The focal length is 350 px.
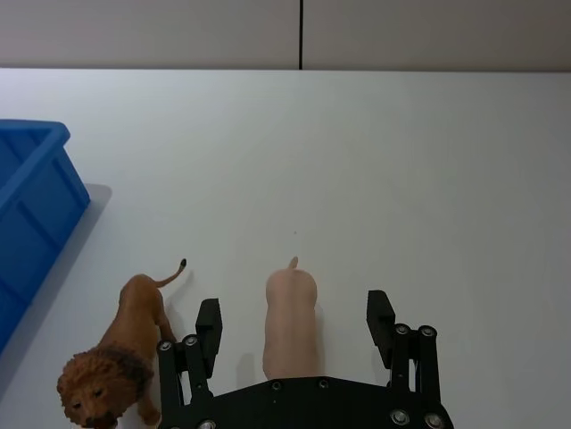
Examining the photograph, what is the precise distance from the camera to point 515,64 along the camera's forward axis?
0.461m

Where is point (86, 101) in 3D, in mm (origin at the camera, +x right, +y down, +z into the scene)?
(-241, -138, 424)

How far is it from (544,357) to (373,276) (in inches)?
4.40

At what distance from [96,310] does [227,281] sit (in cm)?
9.0

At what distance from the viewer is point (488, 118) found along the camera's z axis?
1.271ft

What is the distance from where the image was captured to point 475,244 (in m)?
0.272

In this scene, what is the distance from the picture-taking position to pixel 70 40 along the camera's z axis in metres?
0.465

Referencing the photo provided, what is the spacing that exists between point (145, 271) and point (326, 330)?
13.8cm

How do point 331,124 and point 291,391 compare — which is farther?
point 331,124

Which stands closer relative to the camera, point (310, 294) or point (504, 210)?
point (310, 294)

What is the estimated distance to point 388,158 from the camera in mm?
345

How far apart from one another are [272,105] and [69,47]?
0.301 metres

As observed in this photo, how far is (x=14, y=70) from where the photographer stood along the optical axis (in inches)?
18.84

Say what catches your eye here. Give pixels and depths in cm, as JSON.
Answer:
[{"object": "pale pink pig doll", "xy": [293, 326], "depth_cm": 18.3}, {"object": "blue box", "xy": [32, 205], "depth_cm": 23.7}, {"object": "brown lion doll", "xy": [116, 357], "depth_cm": 14.8}, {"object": "white table", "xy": [428, 179], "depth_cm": 32.4}]

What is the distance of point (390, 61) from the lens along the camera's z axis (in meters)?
0.471

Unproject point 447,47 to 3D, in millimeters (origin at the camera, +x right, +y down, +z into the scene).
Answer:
(212, -217, 452)

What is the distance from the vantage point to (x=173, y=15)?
0.439m

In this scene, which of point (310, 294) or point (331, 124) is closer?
point (310, 294)
